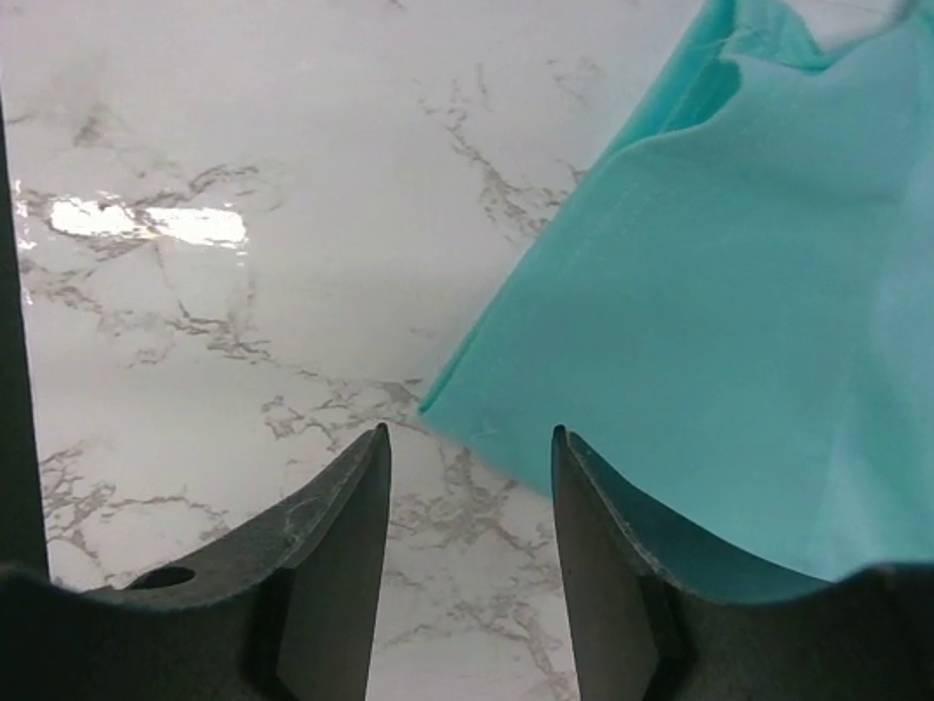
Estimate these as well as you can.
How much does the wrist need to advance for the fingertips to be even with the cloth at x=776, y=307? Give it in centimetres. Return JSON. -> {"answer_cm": 6.2}
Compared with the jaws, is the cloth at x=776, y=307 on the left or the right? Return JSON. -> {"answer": "right"}
